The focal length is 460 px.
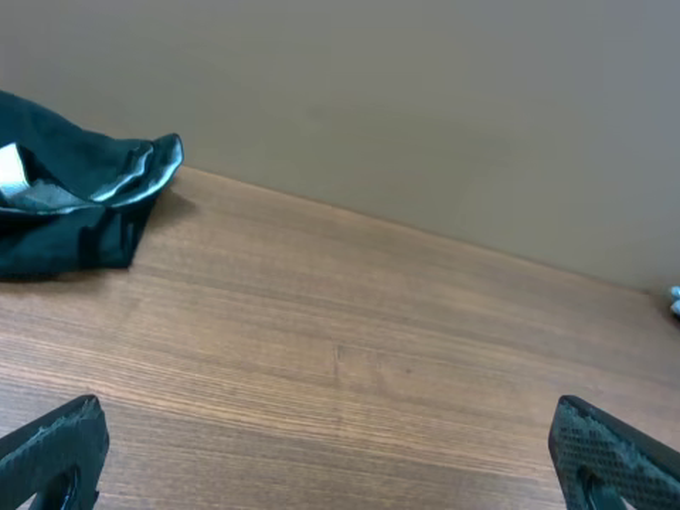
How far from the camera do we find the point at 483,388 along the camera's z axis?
39.9 cm

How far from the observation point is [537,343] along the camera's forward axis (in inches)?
19.49

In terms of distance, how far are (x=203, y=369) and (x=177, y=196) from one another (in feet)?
0.863

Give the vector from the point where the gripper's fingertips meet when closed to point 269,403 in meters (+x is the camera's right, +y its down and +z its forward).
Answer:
(-0.046, 0.067, 0.218)

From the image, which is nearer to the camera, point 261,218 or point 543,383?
point 543,383

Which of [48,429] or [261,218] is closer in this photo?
[48,429]

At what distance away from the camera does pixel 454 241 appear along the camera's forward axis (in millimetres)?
659

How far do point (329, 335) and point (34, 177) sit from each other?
25.7 centimetres

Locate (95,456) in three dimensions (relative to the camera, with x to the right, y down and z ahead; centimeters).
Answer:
(-4.9, 4.0, 9.0)

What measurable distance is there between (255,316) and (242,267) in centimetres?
7.3

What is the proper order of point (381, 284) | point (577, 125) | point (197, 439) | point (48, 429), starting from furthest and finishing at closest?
point (577, 125) > point (381, 284) > point (197, 439) > point (48, 429)

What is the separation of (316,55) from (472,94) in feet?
0.633

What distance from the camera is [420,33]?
1.702 feet

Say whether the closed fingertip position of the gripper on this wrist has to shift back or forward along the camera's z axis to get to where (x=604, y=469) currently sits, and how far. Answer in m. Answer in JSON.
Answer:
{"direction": "back", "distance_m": 0.017}

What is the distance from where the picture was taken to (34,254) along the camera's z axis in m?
0.326

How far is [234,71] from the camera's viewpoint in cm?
53.4

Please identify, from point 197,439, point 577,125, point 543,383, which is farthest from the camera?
point 577,125

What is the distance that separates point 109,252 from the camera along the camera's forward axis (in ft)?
1.213

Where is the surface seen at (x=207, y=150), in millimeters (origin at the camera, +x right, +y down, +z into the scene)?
(-169, -133, 583)

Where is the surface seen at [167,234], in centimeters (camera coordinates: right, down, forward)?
(-16.9, -2.0, 44.9)

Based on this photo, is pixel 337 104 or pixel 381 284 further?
pixel 337 104

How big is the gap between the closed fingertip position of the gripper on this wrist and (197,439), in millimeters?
210

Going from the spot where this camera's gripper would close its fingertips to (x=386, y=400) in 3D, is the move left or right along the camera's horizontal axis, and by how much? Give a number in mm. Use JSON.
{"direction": "right", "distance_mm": 37}

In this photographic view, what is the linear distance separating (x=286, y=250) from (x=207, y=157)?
190mm

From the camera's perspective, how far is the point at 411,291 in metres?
0.504

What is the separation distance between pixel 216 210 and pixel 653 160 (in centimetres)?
57.1

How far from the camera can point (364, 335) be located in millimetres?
411
